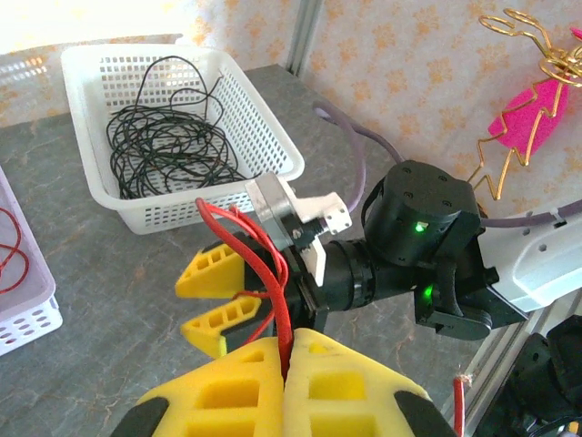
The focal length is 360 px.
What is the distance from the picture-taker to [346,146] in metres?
0.716

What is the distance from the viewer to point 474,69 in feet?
2.096

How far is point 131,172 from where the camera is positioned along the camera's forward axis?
1.759ft

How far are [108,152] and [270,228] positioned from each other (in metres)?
0.423

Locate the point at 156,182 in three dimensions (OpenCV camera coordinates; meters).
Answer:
(-0.193, -0.055, 0.531)

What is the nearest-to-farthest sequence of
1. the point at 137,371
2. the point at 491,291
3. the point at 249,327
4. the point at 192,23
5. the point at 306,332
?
1. the point at 306,332
2. the point at 249,327
3. the point at 491,291
4. the point at 137,371
5. the point at 192,23

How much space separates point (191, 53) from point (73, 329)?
47.7cm

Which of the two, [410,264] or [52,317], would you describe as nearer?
[410,264]

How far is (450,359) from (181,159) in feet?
1.590

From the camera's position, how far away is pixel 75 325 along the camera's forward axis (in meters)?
0.385

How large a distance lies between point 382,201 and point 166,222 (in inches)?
12.01

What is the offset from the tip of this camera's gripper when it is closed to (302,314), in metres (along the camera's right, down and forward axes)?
(0.010, 0.032, 0.157)

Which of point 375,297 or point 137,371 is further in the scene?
point 137,371

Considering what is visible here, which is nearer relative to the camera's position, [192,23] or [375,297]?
[375,297]

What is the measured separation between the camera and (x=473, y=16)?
1.988 feet

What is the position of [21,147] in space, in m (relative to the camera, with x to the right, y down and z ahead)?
(-0.394, -0.106, 0.526)

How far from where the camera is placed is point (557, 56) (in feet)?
1.450

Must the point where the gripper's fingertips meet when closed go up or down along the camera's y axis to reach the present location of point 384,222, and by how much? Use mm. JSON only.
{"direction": "up", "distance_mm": 32}

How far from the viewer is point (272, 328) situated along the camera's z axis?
248 millimetres

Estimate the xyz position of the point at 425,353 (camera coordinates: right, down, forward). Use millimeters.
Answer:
(179, 174, 460)

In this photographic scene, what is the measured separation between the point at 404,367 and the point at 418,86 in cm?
54.7

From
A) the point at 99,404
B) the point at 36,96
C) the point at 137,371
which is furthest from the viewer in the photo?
the point at 36,96

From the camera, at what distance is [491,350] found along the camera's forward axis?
1.595 feet

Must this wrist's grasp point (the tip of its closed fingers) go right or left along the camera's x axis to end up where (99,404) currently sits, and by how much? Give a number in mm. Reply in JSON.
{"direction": "left", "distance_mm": 183}

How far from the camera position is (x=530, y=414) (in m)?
0.421

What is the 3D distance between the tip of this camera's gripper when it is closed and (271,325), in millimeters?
156

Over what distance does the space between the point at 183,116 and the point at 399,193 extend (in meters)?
0.501
